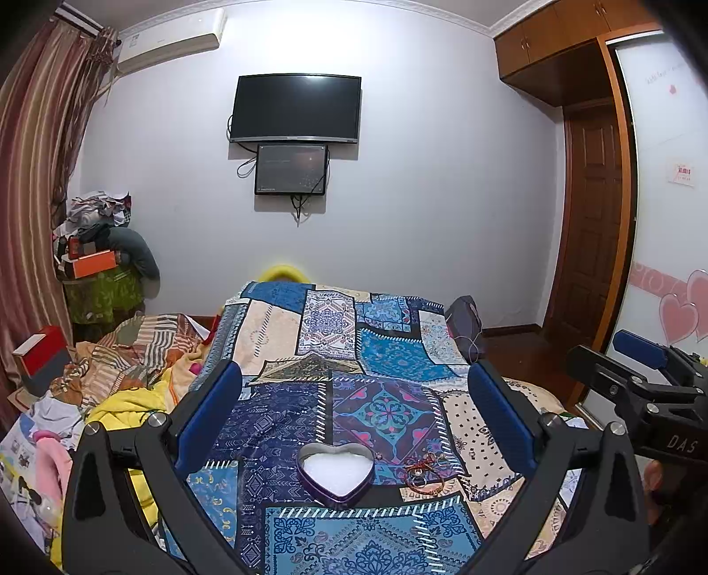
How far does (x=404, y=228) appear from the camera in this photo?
5.345 feet

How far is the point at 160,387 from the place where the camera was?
0.507 meters

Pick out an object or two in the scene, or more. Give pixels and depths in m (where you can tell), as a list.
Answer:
- crumpled yellow fabric [128, 407]
- striped orange-brown blanket [133, 350]: 0.767 m

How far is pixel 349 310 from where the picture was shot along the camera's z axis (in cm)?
90.2

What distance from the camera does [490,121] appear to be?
1492 millimetres

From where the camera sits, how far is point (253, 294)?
83.6 centimetres

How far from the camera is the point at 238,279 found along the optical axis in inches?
61.75

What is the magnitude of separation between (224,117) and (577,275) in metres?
2.650

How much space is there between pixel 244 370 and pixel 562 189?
2.466 metres

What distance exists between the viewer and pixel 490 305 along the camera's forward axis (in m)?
1.903

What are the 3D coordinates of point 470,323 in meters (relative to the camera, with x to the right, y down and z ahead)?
(0.737, 0.243, 1.620)

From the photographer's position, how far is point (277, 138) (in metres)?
1.296

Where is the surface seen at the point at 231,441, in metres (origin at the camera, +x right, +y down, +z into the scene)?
(-0.189, 0.238, 0.332)

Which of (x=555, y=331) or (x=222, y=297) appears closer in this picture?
(x=222, y=297)

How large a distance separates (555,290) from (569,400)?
99.6cm

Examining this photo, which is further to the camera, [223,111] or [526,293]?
[526,293]

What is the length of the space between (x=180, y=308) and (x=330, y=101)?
1596 mm

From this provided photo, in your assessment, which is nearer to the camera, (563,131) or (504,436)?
(504,436)
